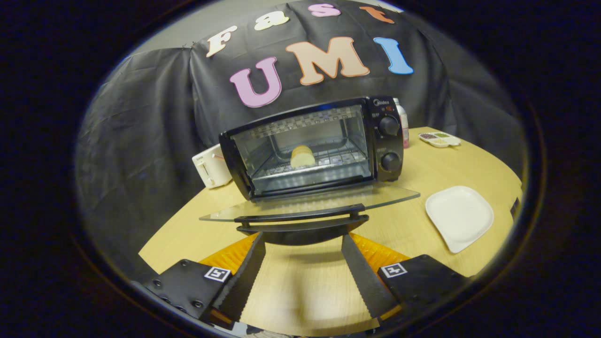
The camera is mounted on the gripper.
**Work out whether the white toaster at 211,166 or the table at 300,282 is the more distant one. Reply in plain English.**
The white toaster is further.

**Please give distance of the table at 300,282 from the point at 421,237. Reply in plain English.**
About 19.0 centimetres apart.

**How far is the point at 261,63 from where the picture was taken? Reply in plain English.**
Looks like 56.6 centimetres.

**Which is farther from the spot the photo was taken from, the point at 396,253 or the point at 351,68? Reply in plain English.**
The point at 351,68 is the farther one.

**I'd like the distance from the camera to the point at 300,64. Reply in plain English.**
Around 55.1 centimetres.

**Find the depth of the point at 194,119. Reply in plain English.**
Maybe 73.5 centimetres.

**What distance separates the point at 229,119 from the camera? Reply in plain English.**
Around 76.2 centimetres.

